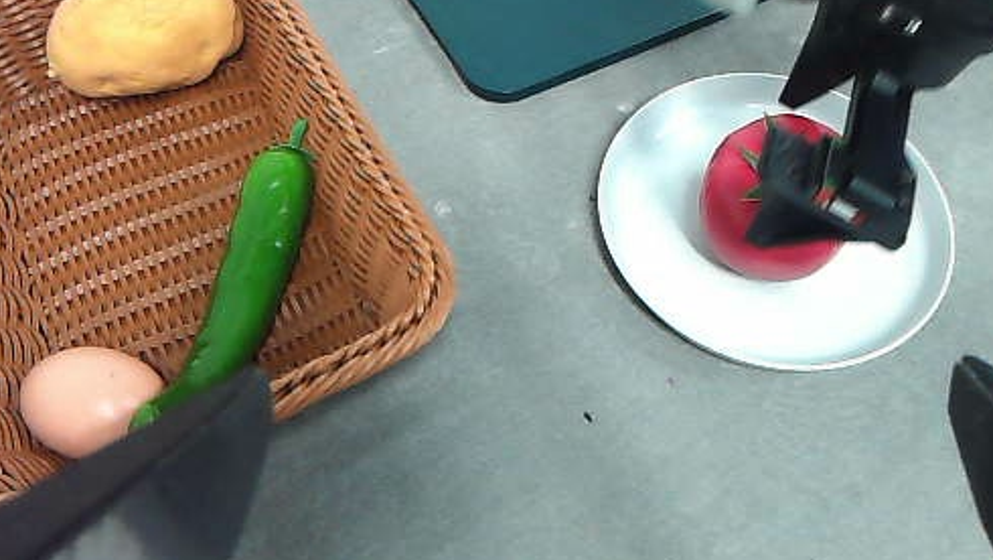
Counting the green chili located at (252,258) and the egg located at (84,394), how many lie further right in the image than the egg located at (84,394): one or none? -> One
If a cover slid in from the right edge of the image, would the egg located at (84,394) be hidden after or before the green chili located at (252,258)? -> After
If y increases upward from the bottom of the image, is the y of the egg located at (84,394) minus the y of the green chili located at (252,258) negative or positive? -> Negative
